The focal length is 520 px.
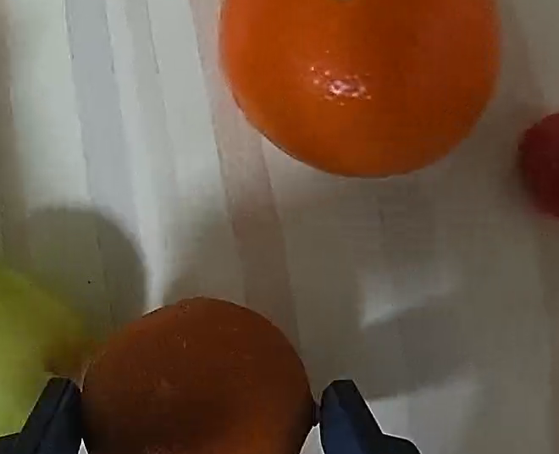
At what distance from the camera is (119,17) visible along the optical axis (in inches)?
6.10

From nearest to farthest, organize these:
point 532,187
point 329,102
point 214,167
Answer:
point 329,102 → point 532,187 → point 214,167

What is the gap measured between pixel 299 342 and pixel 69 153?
0.304 ft

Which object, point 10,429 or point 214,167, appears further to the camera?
point 214,167

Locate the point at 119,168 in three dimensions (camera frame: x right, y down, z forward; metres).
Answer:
(-0.048, -0.018, 0.153)

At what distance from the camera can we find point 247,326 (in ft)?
0.361

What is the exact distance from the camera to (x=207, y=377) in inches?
3.93

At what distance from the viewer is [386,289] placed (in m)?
0.135

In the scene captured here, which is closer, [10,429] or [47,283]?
[10,429]

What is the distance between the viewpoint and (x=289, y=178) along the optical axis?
142 millimetres

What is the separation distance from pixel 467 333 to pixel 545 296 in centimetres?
2.4

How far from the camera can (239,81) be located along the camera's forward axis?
0.108 metres

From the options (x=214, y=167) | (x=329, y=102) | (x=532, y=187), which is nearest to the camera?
(x=329, y=102)

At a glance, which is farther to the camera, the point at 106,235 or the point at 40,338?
the point at 106,235

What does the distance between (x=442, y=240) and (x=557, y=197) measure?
0.108 feet

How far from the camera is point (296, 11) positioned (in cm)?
9.8

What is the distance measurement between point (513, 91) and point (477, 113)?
0.126ft

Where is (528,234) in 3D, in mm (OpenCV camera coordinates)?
(66, 1, 128)

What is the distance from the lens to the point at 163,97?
5.92 inches

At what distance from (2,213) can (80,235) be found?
3.5 cm

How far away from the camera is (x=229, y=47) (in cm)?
10.7

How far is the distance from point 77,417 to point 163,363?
0.94 inches

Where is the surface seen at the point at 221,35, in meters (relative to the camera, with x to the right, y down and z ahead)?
(-0.012, -0.043, 0.110)
